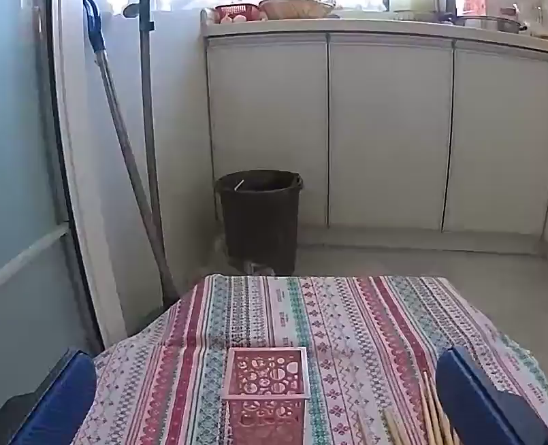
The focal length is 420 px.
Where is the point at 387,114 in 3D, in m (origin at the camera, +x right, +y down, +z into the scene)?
(0.359, -0.343, 1.268)

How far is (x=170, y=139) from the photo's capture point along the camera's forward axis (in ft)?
3.57

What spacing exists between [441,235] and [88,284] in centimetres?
118.7

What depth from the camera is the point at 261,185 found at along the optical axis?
1362 mm

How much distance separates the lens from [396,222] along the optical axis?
1396 millimetres

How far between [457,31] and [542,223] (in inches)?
28.66

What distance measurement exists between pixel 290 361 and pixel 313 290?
290 millimetres

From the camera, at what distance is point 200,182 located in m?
1.32

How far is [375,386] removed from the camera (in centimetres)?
48.1

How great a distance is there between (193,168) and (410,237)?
2.510 feet

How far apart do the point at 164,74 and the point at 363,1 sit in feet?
3.63

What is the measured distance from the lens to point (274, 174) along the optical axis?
135.3cm

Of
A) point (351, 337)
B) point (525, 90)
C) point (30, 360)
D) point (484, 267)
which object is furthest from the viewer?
point (484, 267)

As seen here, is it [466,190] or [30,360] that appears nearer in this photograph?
[30,360]

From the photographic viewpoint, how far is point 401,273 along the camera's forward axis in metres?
1.27

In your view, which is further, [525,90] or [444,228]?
[444,228]

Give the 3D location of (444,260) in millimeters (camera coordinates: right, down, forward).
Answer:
(579, 125, 1345)

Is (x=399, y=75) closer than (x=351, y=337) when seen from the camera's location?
No

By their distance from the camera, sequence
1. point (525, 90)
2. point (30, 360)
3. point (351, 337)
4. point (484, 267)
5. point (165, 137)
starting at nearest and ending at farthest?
1. point (30, 360)
2. point (351, 337)
3. point (165, 137)
4. point (525, 90)
5. point (484, 267)

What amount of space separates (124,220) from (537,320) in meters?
1.09

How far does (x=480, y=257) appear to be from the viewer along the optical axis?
1357 mm

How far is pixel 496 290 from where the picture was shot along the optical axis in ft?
3.78

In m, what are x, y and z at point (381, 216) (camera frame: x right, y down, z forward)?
(0.365, -0.023, 1.398)
